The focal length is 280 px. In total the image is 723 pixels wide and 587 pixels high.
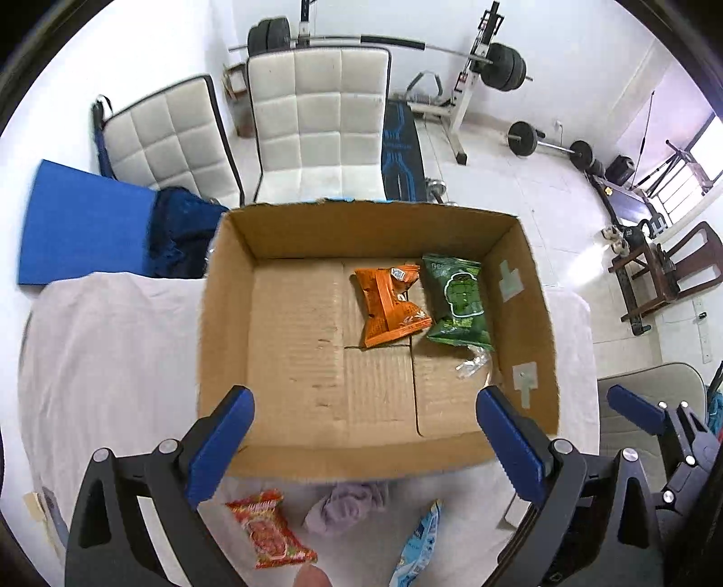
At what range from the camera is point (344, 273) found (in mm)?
404

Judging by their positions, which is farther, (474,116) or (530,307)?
(474,116)

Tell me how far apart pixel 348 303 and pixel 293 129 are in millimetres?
727

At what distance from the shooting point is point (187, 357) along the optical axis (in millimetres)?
338

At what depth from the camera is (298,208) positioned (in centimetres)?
31.2

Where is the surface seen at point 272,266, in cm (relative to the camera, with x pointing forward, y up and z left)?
(39.6, 6.5, 15.1)

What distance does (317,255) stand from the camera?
0.403 metres

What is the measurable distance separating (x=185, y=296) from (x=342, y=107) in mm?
725

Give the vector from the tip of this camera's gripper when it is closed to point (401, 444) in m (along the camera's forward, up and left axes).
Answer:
(0.194, -0.141, -0.039)

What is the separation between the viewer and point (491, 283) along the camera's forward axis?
38.0cm

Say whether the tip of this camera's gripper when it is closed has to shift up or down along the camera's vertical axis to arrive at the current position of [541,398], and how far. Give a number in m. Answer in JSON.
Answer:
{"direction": "down", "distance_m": 0.066}

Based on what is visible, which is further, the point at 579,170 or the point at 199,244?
the point at 579,170

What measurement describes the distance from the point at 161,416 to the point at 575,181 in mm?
2914

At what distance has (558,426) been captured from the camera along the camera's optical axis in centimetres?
21.9

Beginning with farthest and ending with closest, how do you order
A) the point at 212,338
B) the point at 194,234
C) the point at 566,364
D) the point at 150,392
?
the point at 194,234, the point at 566,364, the point at 150,392, the point at 212,338

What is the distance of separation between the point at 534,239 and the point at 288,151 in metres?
1.434

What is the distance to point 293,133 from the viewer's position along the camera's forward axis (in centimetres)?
76.3

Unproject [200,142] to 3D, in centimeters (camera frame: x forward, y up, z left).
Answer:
(62.7, 52.9, 54.1)

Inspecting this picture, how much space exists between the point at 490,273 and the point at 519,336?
113mm

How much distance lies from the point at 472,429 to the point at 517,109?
247.7cm

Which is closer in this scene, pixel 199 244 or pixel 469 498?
pixel 469 498

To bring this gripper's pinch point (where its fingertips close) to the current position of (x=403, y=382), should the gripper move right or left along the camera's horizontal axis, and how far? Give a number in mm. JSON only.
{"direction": "right", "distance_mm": 44}

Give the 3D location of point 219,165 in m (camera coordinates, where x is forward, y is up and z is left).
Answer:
(0.726, 0.481, 0.508)

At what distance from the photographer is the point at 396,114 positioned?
1.418m

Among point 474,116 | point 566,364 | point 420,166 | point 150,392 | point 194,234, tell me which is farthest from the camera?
point 474,116

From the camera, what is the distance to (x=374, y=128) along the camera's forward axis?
0.770 meters

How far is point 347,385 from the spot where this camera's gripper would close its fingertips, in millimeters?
237
